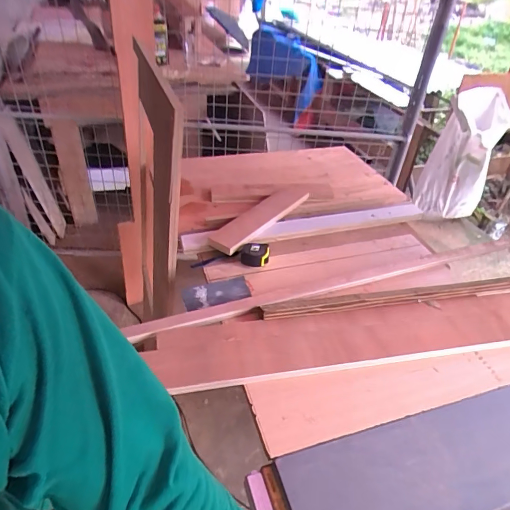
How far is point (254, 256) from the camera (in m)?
0.889
